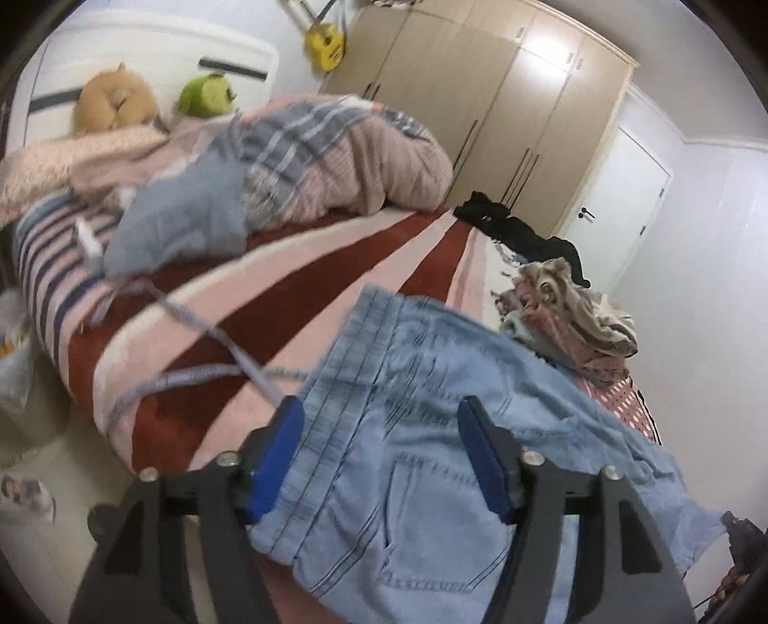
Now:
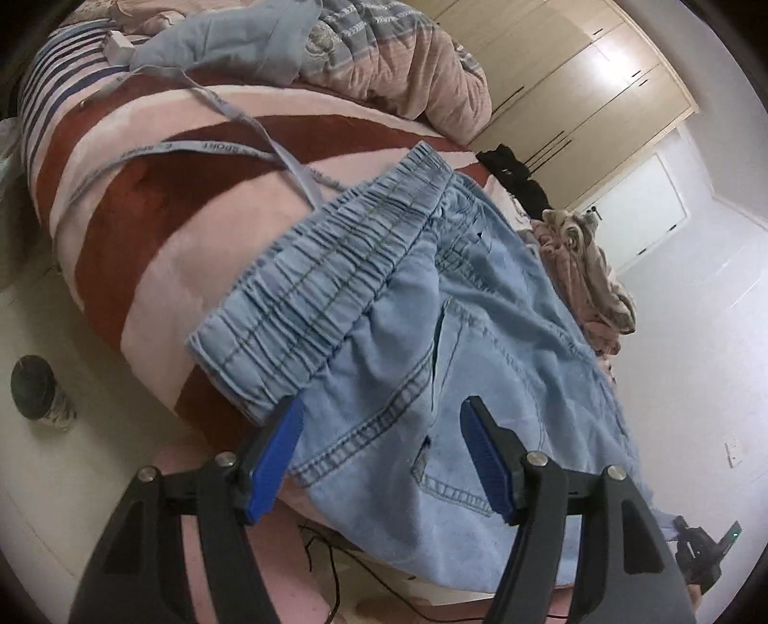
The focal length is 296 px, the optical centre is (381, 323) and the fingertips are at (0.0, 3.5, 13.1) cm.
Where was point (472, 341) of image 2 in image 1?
[421, 480]
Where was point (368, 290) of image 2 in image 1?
[330, 472]
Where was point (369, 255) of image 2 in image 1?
[327, 444]
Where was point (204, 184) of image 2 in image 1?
[202, 411]
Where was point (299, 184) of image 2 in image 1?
[266, 391]
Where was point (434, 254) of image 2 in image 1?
[384, 415]
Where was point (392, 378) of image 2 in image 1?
[353, 530]
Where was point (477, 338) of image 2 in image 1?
[426, 477]
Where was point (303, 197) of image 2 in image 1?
[271, 402]
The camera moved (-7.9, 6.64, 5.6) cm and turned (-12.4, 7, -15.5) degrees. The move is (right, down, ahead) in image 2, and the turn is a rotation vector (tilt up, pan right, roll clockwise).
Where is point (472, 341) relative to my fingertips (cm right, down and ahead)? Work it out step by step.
Match in image 1: (421, 480)
Lens distortion: large, but it has little effect on this depth
Corrected for the turn = (421, 480) rotated by (12.4, -7, 15.5) degrees = (352, 406)
Parallax in x = 352 - 472 = -120 px
Pixels from centre = 352 - 381 = -29 px
Depth = (focal length × move right - pixels from centre × move ahead) / parallax = (296 × (-7.9) - (-29) × 5.6) / (-120) = (-2338.4 - (-162.4)) / (-120) = -2176 / (-120) = 18.1 cm
Right of the camera ≈ 5.8 cm
Down from the camera ≈ 1.1 cm
Offset = (right, down, depth) - fingertips = (5.8, 1.1, 18.1) - (0.0, 3.5, 13.1) = (5.8, -2.4, 5.0) cm
Between the fingers? no
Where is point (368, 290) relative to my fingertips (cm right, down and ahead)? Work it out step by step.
Match in image 1: (330, 472)
Lens distortion: too large to triangulate
Depth by eye ≈ 14.8 cm
Right of the camera = (x - centre x) × depth / focal length = (368 - 381) × 14.8 / 296 = -0.7 cm
Down from the camera = (y - centre y) × depth / focal length = (290 - 323) × 14.8 / 296 = -1.7 cm
Offset = (right, down, depth) - fingertips = (-0.7, -1.7, 14.8) - (0.0, 3.5, 13.1) = (-0.7, -5.2, 1.7) cm
Between the fingers? no
